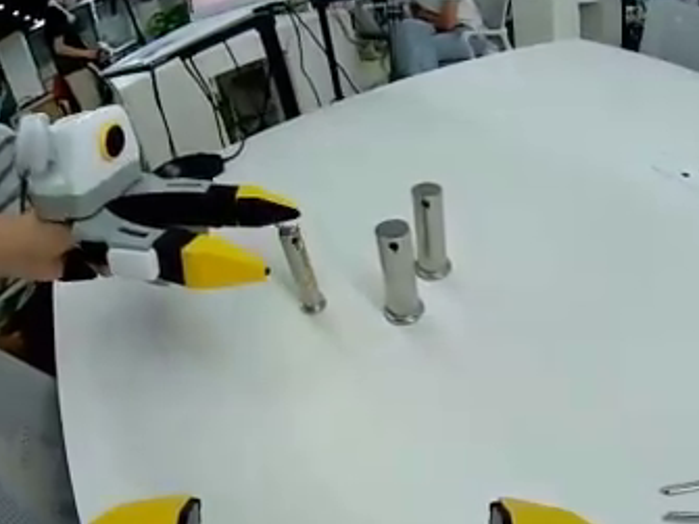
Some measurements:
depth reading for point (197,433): 0.231 m
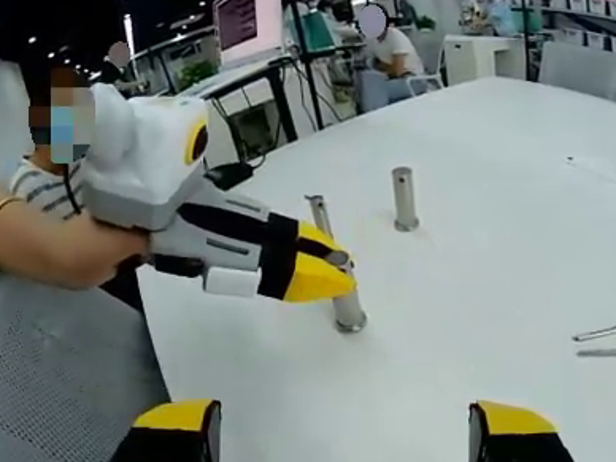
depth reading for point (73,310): 0.252 m
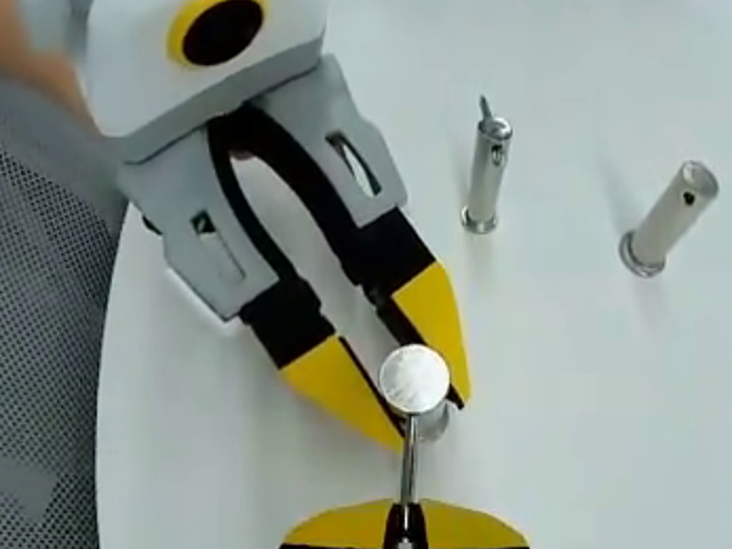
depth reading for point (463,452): 0.165 m
